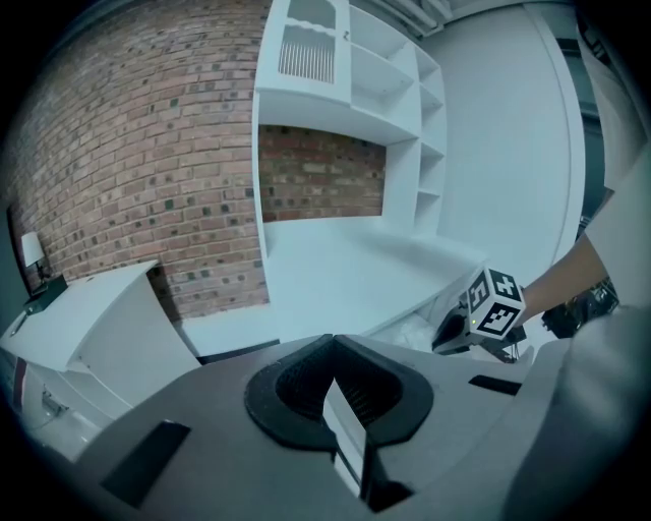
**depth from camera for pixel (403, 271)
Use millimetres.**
423 millimetres.

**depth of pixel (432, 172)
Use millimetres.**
777 millimetres.

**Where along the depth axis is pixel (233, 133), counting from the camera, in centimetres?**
49 centimetres.

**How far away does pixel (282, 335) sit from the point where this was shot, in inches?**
9 inches.

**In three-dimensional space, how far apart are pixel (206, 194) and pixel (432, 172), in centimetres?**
123 centimetres.

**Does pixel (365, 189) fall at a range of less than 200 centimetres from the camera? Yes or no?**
Yes.

